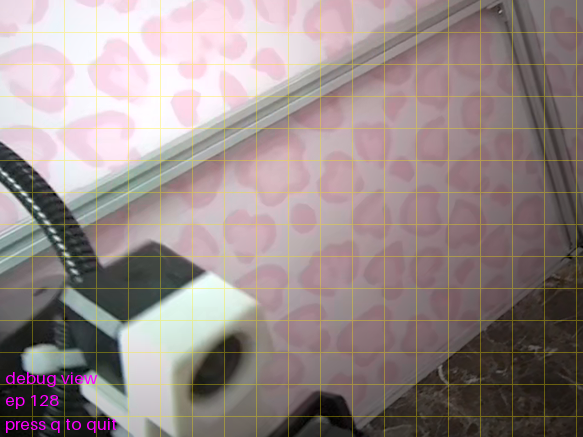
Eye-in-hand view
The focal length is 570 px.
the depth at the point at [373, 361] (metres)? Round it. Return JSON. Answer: {"answer_m": 0.84}
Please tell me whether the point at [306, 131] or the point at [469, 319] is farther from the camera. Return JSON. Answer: {"answer": "point at [469, 319]"}
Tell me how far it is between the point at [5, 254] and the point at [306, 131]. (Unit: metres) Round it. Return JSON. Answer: {"answer_m": 0.33}
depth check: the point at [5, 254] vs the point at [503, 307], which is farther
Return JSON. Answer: {"answer": "point at [503, 307]"}
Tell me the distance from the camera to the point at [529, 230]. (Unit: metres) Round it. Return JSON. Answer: {"answer_m": 0.86}
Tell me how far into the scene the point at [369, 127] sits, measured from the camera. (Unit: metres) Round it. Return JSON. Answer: {"answer_m": 0.77}
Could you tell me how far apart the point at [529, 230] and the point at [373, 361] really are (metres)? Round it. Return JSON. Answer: {"answer_m": 0.32}
